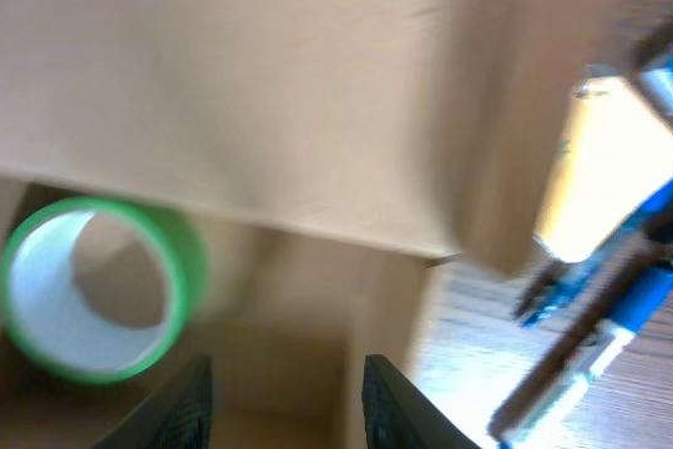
> How far are the tips of the gripper jaws from the green tape roll @ (95, 351), in centimetres? Tell me briefly.
approx 17cm
